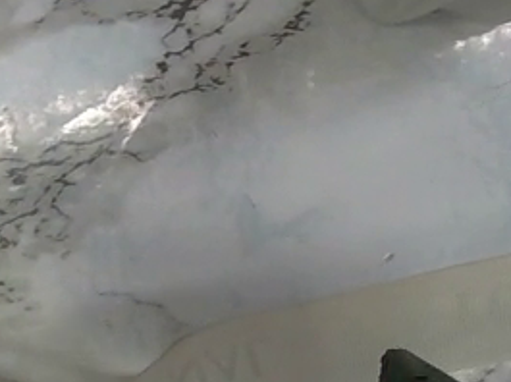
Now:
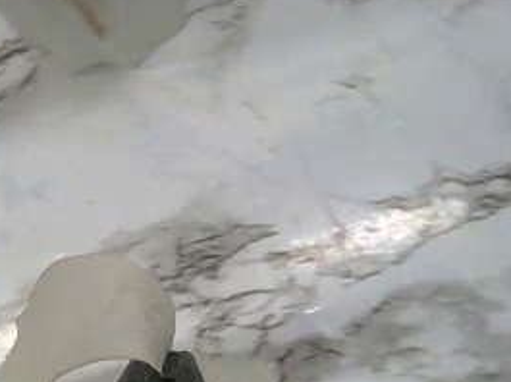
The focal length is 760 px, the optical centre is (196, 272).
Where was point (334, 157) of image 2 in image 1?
out of view
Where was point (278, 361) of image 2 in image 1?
out of view
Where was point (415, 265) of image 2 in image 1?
out of view
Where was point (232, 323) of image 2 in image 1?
out of view
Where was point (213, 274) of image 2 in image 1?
out of view
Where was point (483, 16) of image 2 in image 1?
out of view
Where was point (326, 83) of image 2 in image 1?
out of view
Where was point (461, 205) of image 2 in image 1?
out of view
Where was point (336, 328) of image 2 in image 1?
out of view
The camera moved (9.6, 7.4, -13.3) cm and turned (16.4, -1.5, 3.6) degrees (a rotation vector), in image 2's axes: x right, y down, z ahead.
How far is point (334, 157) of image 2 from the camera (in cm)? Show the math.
Same point in image 1: out of view, so can't triangulate
Estimated depth ~ 29.9 cm
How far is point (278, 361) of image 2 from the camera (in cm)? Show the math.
Same point in image 1: out of view, so can't triangulate
Estimated depth ~ 29.3 cm
